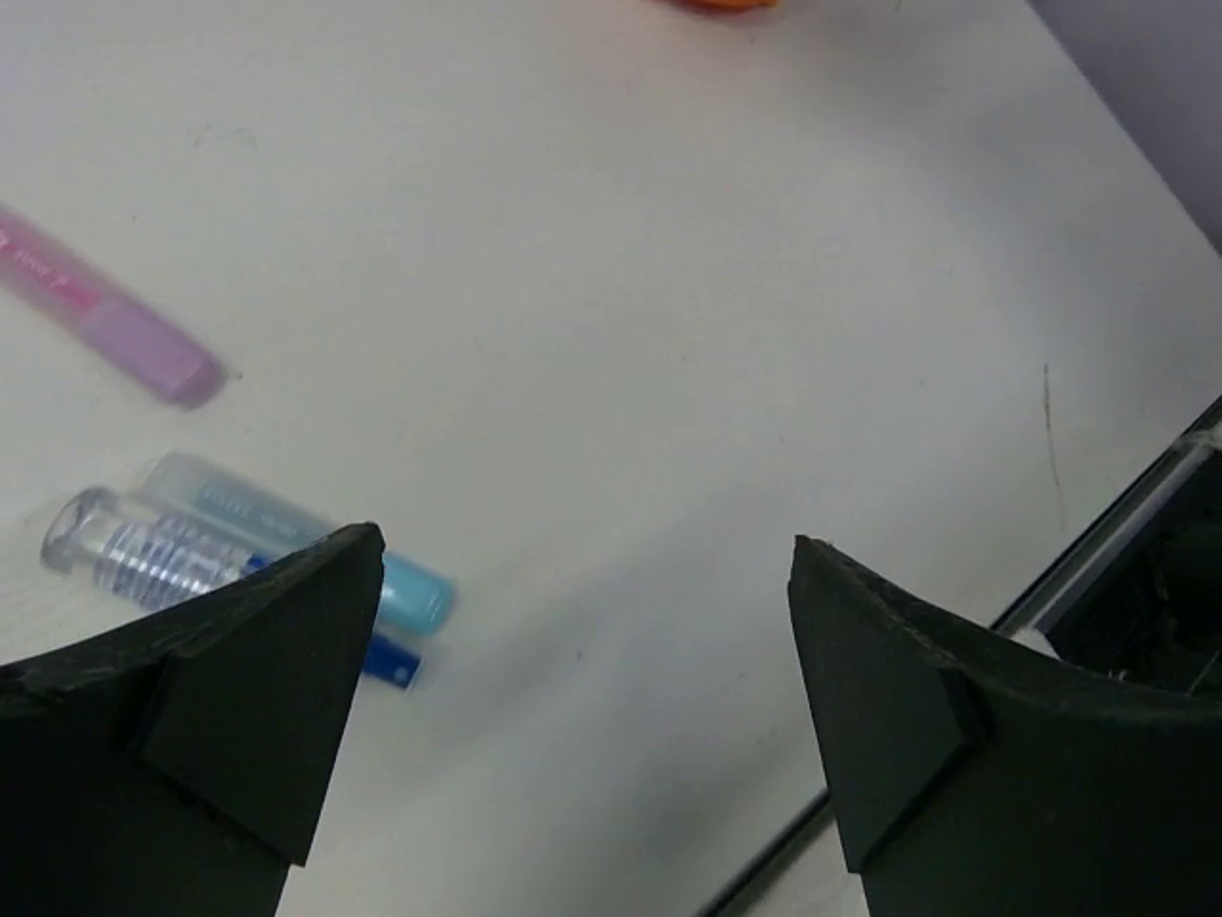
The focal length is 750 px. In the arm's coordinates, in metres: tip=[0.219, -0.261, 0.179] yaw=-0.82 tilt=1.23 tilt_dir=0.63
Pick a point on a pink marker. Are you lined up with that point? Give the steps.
Pink marker: at (125, 319)
Spot straight below the gripper: (463, 634)
Offset right in the image ≈ -0.137 m
Offset up in the image ≈ 0.107 m
Image right, in the arm's axes = (cos(yaw), sin(yaw)) = (cos(-0.82), sin(-0.82)) = (0.682, -0.731)
Image up, in the arm's axes = (-sin(yaw), cos(yaw)) = (0.731, 0.682)
Move = offset right × image right + offset up × image up = -0.137 × (0.682, -0.731) + 0.107 × (0.731, 0.682) = (-0.015, 0.173) m
Goal = tip + move = (0.219, -0.261) + (-0.015, 0.173) = (0.204, -0.088) m
Distance to move = √((-0.015)² + 0.173²) = 0.174 m
Lined up (within 0.02 m)? 0.174 ≥ 0.02, so no
